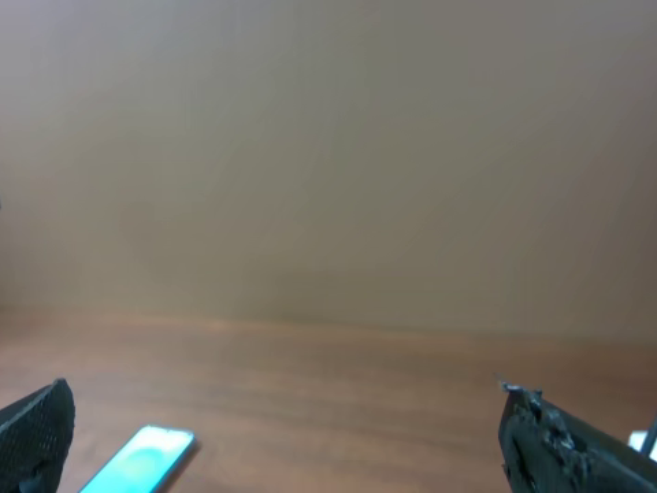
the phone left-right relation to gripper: left
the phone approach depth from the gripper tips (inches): 8.6
